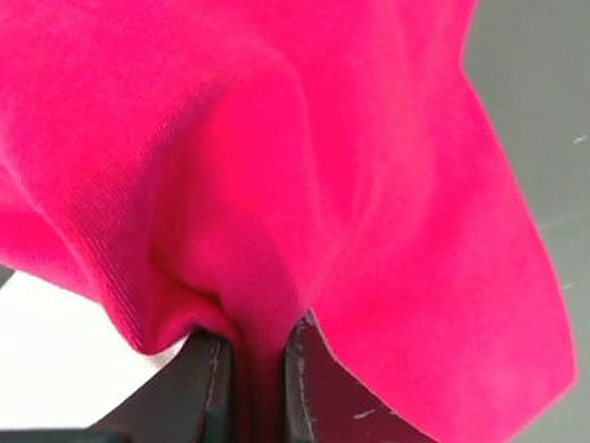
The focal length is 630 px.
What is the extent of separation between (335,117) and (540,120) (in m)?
0.312

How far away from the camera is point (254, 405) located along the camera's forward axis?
0.115 meters

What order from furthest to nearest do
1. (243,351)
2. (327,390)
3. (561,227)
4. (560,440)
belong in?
(561,227) → (243,351) → (327,390) → (560,440)

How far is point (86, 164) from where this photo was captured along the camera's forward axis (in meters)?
0.107

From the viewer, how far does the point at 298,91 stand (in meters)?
0.127

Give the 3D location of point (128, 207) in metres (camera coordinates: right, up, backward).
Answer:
(-0.029, 0.002, -0.110)

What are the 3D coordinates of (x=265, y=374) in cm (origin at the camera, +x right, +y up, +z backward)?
(-0.5, -2.8, -11.6)

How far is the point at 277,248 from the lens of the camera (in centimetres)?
12.1

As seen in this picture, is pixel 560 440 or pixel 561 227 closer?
pixel 560 440

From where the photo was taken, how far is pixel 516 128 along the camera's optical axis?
416mm

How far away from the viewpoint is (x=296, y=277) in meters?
0.122

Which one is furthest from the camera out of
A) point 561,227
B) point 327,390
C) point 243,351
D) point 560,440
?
point 561,227

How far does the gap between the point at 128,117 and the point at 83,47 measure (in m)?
0.016

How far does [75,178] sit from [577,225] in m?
0.373

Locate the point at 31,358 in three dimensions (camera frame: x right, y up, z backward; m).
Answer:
(-0.170, -0.088, -0.394)

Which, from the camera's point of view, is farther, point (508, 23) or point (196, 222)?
point (508, 23)

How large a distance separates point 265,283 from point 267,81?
3.9 centimetres

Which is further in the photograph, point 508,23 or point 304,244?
point 508,23

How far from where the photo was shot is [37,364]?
0.392 m

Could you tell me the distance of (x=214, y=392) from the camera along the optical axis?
9.2 cm

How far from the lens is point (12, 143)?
10.5cm

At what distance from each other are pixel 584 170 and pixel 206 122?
1.154ft

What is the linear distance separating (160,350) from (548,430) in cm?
37.1
